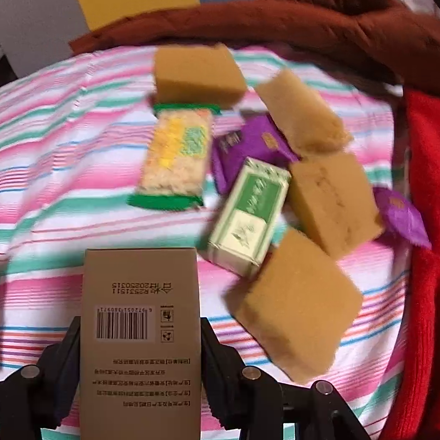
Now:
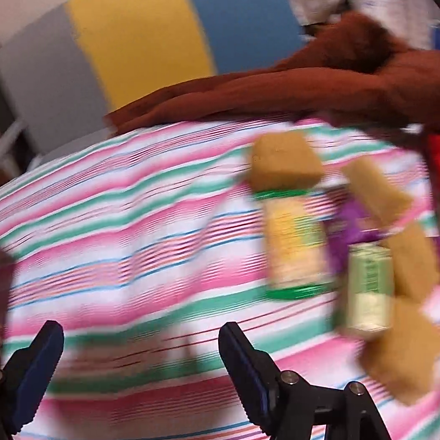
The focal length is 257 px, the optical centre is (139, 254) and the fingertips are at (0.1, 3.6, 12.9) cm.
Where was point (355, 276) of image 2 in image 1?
[236, 193]
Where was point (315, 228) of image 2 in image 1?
[206, 140]
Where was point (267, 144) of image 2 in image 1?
[173, 54]
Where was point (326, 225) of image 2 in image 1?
[220, 139]
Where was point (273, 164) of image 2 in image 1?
[173, 74]
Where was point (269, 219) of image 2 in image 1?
[159, 127]
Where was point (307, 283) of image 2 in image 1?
[179, 195]
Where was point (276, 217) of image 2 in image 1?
[166, 126]
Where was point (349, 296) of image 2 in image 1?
[224, 215]
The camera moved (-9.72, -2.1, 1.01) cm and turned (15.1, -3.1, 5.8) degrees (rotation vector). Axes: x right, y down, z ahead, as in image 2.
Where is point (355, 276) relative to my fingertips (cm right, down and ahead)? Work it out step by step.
Match in image 1: (236, 193)
Lens distortion: too large to triangulate
Depth by eye ≈ 13.9 cm
Right of the camera ≈ 16.1 cm
Down from the camera ≈ 1.6 cm
Offset = (right, down, depth) − fingertips = (16.1, 1.6, 13.9) − (0.1, 3.6, 12.9) = (16.0, -2.0, 1.0) cm
Would the fingertips close on that exact spot? no
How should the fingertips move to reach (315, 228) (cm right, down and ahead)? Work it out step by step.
Match in image 1: (206, 140)
Lens distortion: too large to triangulate
Depth by eye ≈ 18.0 cm
Right of the camera ≈ 15.0 cm
Down from the camera ≈ -2.3 cm
Offset = (right, down, depth) − fingertips = (15.0, -2.3, 18.0) − (0.1, 3.6, 12.9) = (14.9, -5.9, 5.1) cm
Would the fingertips close on that exact spot? no
